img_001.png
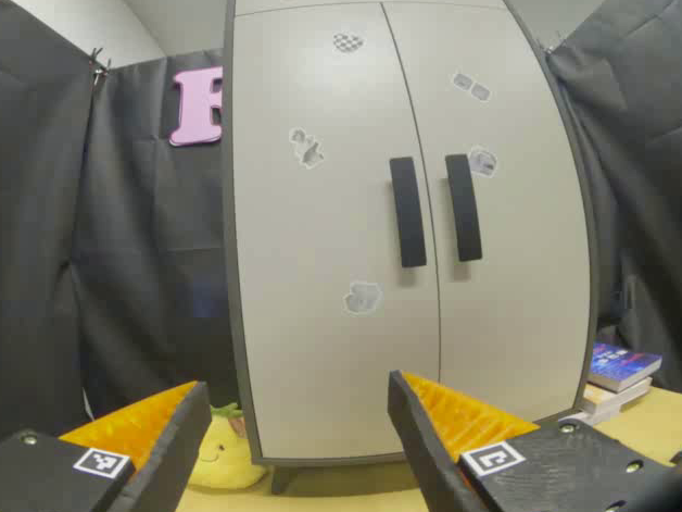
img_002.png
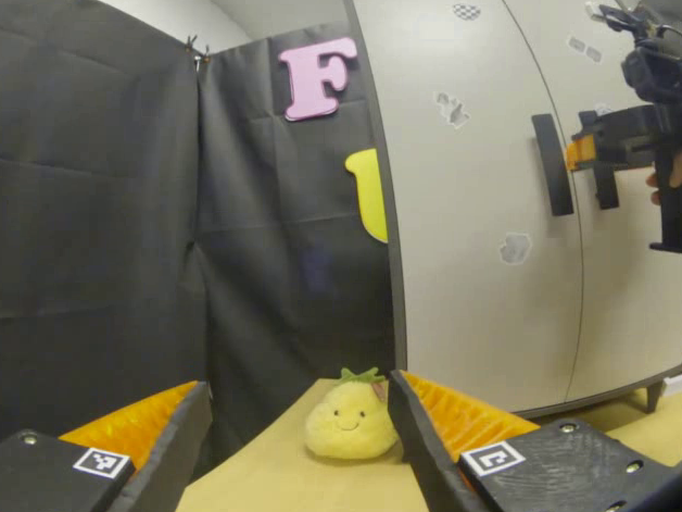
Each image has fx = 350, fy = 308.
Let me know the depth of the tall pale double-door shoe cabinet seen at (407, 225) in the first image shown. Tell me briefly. Roughly 405 millimeters.
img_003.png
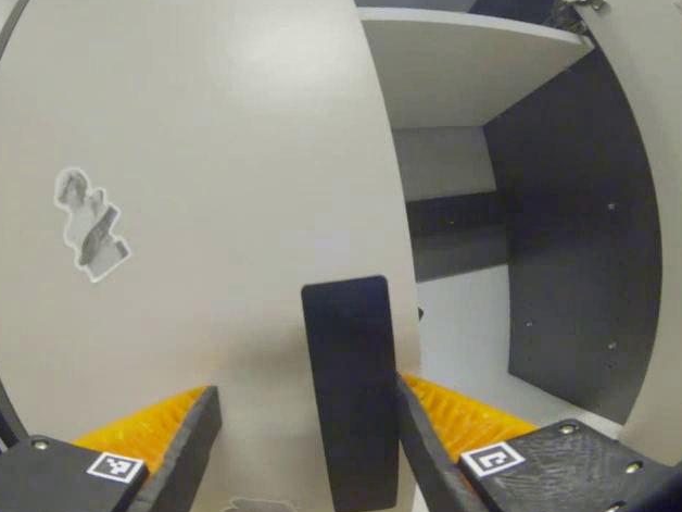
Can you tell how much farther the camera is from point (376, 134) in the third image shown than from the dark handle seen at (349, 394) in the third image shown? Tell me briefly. By about 38 millimeters.
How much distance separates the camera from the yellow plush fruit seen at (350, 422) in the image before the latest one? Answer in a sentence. The depth is 577 millimeters.
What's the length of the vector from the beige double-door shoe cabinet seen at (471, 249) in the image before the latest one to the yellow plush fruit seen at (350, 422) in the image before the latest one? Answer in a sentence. I get 407 millimeters.
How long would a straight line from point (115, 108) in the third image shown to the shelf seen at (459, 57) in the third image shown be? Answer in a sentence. They're about 194 millimeters apart.
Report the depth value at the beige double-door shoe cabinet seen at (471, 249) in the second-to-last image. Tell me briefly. Maybe 445 millimeters.
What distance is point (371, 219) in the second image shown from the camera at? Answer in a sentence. I'd estimate 1007 millimeters.
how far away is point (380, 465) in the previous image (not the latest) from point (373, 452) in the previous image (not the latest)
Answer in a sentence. They're about 34 millimeters apart.
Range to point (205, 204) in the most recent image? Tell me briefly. About 151 millimeters from the camera.
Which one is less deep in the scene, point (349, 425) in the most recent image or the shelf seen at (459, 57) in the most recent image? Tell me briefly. Going with point (349, 425) in the most recent image.
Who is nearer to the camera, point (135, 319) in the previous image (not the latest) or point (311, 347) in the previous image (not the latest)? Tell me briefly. Point (135, 319) in the previous image (not the latest), I think.
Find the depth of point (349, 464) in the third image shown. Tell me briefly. Depth: 126 millimeters.
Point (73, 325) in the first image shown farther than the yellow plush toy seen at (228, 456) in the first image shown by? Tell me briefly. Looks like 316 millimeters.
